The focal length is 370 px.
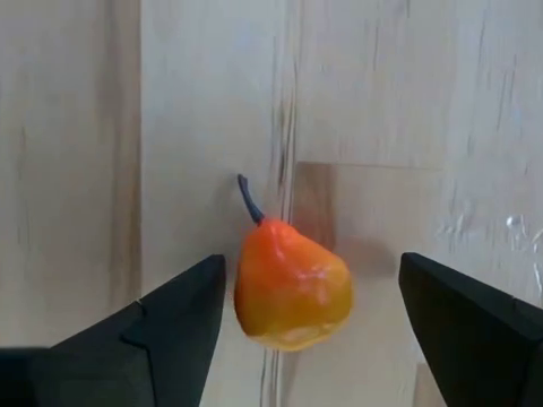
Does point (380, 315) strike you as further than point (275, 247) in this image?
Yes

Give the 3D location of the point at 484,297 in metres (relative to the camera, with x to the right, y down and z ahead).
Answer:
(0.043, 0.019, 0.073)

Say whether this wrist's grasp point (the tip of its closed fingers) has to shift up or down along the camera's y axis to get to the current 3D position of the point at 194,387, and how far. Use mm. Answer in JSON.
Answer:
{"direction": "down", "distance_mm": 21}

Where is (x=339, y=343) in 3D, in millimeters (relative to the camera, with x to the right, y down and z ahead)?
(21, 43, 113)

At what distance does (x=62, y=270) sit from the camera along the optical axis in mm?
109

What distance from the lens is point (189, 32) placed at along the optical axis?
0.100 m

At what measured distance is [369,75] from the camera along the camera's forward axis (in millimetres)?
102

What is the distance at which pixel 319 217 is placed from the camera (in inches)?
4.23

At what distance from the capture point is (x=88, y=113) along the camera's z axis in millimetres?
103

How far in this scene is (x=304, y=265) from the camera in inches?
3.42

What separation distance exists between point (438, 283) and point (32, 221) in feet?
0.362

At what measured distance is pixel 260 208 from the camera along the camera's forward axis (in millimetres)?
107

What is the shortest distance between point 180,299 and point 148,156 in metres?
0.046

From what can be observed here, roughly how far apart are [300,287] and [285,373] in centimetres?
4.6

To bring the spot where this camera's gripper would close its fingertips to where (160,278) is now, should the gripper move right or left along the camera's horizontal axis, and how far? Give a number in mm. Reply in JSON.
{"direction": "left", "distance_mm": 47}

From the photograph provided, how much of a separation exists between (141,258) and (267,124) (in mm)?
53

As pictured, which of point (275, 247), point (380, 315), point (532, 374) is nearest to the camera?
point (532, 374)

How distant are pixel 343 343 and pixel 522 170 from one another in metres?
0.075

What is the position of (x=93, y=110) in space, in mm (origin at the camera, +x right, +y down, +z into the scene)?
(-49, -26, 102)

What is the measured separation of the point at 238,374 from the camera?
4.51 inches

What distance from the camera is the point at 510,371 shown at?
0.061 metres

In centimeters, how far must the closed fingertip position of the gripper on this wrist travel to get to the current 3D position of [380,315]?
2.5

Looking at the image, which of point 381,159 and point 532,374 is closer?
point 532,374

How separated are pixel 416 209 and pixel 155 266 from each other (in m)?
0.079

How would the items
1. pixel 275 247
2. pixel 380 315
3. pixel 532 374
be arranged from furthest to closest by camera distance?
pixel 380 315 → pixel 275 247 → pixel 532 374

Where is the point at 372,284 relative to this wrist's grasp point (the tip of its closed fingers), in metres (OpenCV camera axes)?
(0.016, 0.006, 0.002)

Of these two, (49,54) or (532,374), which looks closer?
(532,374)
